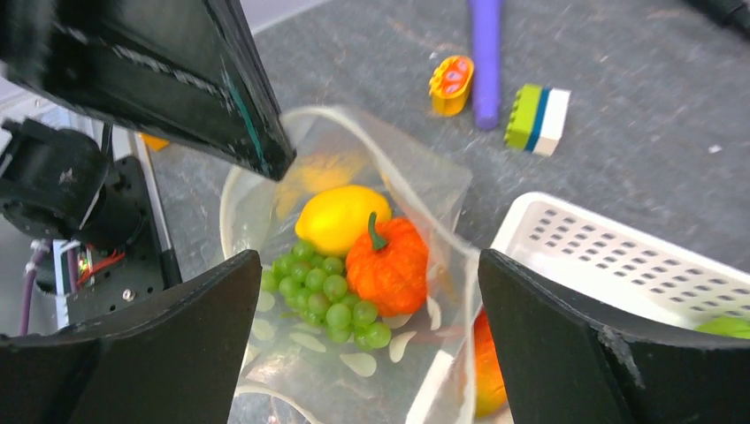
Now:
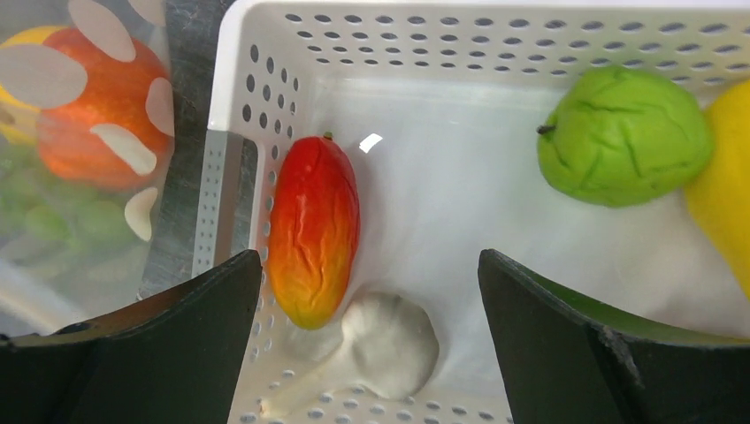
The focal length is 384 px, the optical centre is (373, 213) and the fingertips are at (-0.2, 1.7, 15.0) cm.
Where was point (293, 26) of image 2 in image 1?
[543, 216]
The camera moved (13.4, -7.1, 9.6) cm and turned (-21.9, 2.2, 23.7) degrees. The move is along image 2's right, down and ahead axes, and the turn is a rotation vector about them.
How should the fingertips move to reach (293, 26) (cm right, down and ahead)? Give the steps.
In image 1: (543, 216)
Lens distortion: small
With the camera's turn undone = (543, 216) rotated by (21.9, -2.2, -23.7) degrees = (497, -8)
Shift in x = 497 - 293 = 204 px
Pixels from centre = 497 - 373 = 124 px
Depth = (focal length × move right - pixels from centre × move ahead) / shift = (384 × 13.4 - 124 × 9.6) / 204 = (5145.6 - 1190.4) / 204 = 3955.2 / 204 = 19.4 cm
Right of the camera ≈ -4.1 cm
Down from the camera ≈ -9.6 cm
Offset = (right, down, depth) - fingertips = (-4.1, -9.6, 19.4) - (-0.2, 1.7, 15.0) = (-3.9, -11.3, 4.4) cm
Would closing now pinch that exact spot? no
